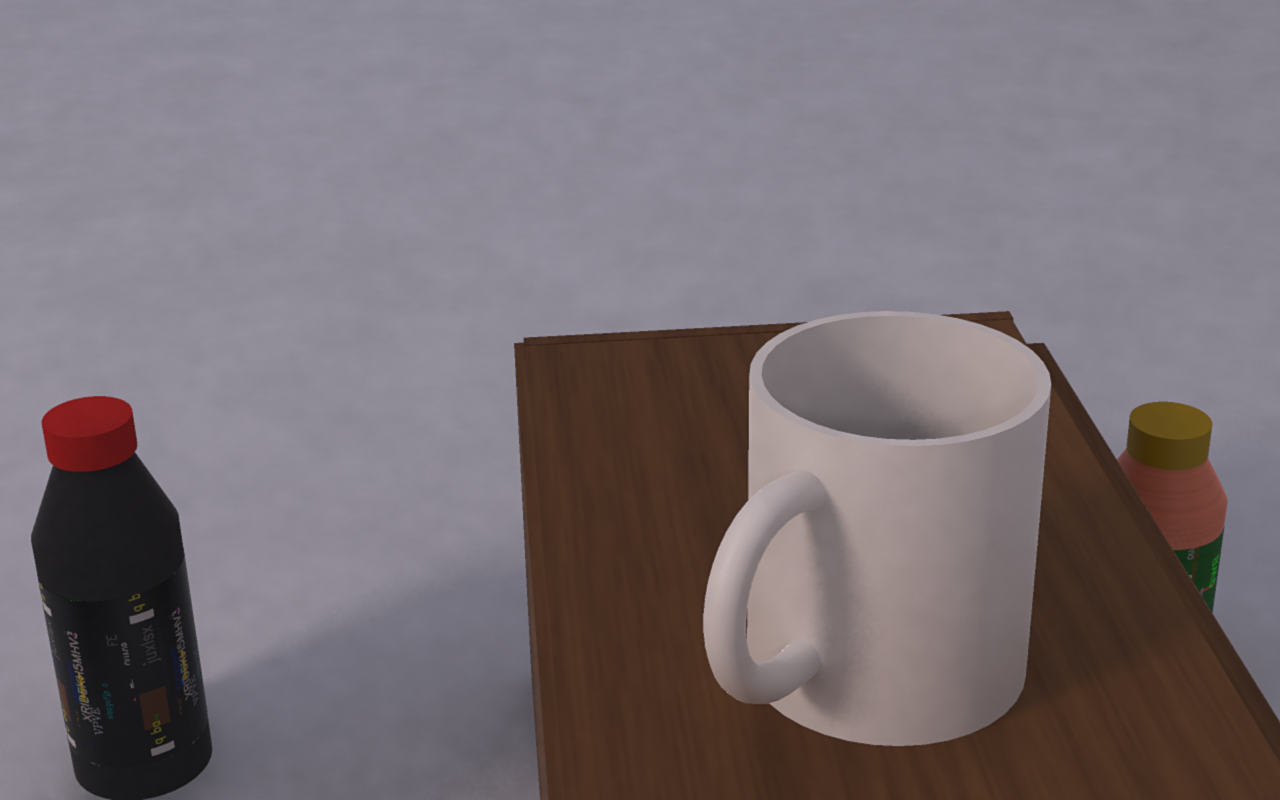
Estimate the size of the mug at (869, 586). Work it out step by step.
True size ≈ 11.2 cm
Endpoints: (856, 741), (893, 311)
Size in the image = √((893 - 856)² + (741 - 311)²) = 432 px
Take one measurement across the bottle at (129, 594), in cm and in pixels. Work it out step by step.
True size ≈ 4.9 cm
Endpoints: (44, 609), (188, 585)
Size in the image = √((188 - 44)² + (609 - 585)²) = 146 px
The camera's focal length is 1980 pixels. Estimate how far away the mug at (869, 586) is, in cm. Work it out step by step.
Depth = focal length × true size / size in the image = 1980 × 11.2 / 432 = 51.3 cm
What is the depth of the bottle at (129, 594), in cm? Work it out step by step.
Depth = focal length × true size / size in the image = 1980 × 4.9 / 146 = 66.5 cm
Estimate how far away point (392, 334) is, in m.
1.058
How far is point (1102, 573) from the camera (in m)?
0.569
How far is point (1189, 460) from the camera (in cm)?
73.1
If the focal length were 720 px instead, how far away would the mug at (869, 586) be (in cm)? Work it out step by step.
Depth = focal length × true size / size in the image = 720 × 11.2 / 432 = 18.7 cm
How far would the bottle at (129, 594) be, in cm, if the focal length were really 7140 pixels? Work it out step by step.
Depth = focal length × true size / size in the image = 7140 × 4.9 / 146 = 239.6 cm
